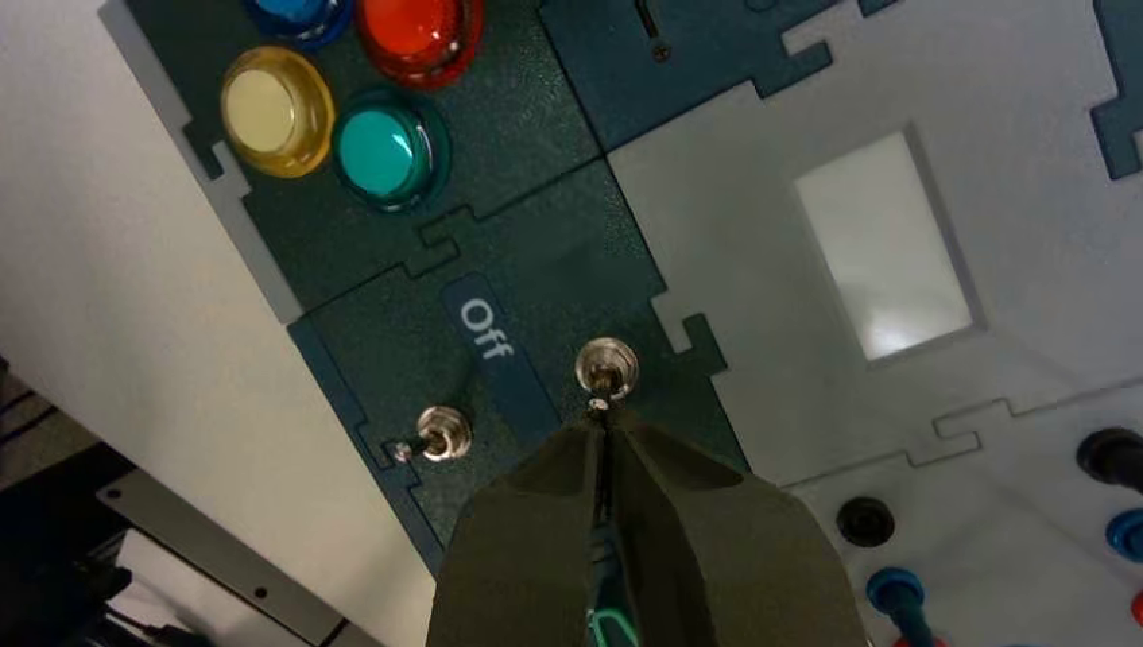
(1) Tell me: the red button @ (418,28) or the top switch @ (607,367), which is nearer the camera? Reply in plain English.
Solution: Between the red button @ (418,28) and the top switch @ (607,367), the one that comes first in depth is the red button.
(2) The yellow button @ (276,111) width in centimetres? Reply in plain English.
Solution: The span of the yellow button @ (276,111) from edge to edge is 2.9 centimeters.
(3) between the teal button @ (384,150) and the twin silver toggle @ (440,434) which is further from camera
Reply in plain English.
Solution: Between the teal button @ (384,150) and the twin silver toggle @ (440,434), the greater distance from the camera belongs to the twin silver toggle.
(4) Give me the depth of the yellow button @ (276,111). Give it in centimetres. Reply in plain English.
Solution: The z-distance from the camera to the yellow button @ (276,111) is 14.6 centimeters.
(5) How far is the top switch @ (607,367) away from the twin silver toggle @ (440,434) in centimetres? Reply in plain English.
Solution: The Euclidean distance from the top switch @ (607,367) to the twin silver toggle @ (440,434) measures 5.4 centimeters.
